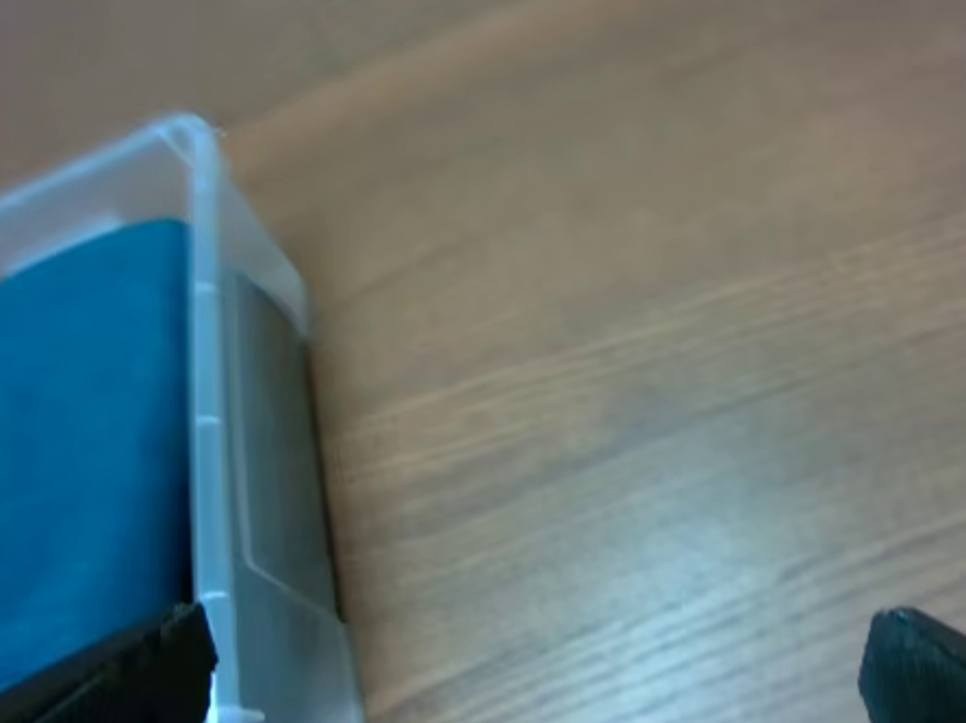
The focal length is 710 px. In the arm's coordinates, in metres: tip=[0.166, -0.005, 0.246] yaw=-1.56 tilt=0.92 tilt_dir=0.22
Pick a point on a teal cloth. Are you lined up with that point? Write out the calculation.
Teal cloth: pixel (18, 511)
Going straight down, the gripper lands at: (684, 713)
Error right in the image: about -0.280 m
Error up in the image: about 0.078 m
Image right, in the arm's axes = (cos(yaw), sin(yaw)) = (cos(-1.56), sin(-1.56)) = (0.011, -1.000)
Image up, in the arm's axes = (-sin(yaw), cos(yaw)) = (1.000, 0.011)
Move = error right * image right + error up * image up = -0.280 * (0.011, -1.000) + 0.078 * (1.000, 0.011) = (0.075, 0.281) m
Target = tip + move = (0.166, -0.005) + (0.075, 0.281) = (0.241, 0.276) m
Length of the move = sqrt(0.075^2 + 0.281^2) = 0.291 m
Lined up (within 0.02 m)? 0.291 >= 0.02, so no
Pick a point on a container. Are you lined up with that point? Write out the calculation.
Container: pixel (285, 717)
Going straight down, the gripper lands at: (684, 713)
Error right in the image: about -0.156 m
Error up in the image: about -0.004 m
Image right, in the arm's axes = (cos(yaw), sin(yaw)) = (cos(-1.56), sin(-1.56)) = (0.011, -1.000)
Image up, in the arm's axes = (-sin(yaw), cos(yaw)) = (1.000, 0.011)
Move = error right * image right + error up * image up = -0.156 * (0.011, -1.000) + (-0.004) * (1.000, 0.011) = (-0.006, 0.156) m
Target = tip + move = (0.166, -0.005) + (-0.006, 0.156) = (0.160, 0.151) m
Length of the move = sqrt((-0.006)^2 + 0.156^2) = 0.156 m
Lined up (within 0.02 m)? 0.156 >= 0.02, so no
